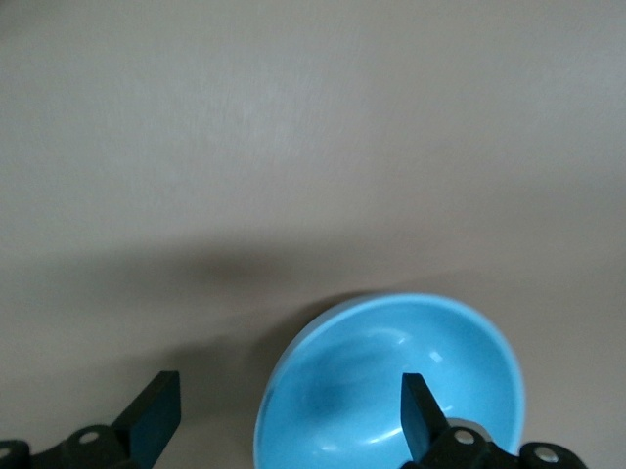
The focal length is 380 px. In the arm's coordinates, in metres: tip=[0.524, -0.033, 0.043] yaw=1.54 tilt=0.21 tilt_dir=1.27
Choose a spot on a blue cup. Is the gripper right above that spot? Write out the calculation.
Blue cup: pixel (329, 414)
Going straight down, the gripper lands at: (279, 337)
Gap right in the picture ≈ 0.025 m
Gap up in the picture ≈ -0.045 m
Picture right, in the arm's axes = (cos(yaw), sin(yaw)) = (cos(1.54), sin(1.54)) = (0.031, 1.000)
Picture up, in the arm's axes = (-sin(yaw), cos(yaw)) = (-1.000, 0.031)
Move = gap right × picture right + gap up × picture up = 0.025 × (0.031, 1.000) + (-0.045) × (-1.000, 0.031) = (0.046, 0.024) m
Goal = tip + move = (0.524, -0.033) + (0.046, 0.024) = (0.570, -0.009) m
Length of the move = √(0.046² + 0.024²) = 0.052 m
Lined up (within 0.02 m)? 0.052 ≥ 0.02, so no
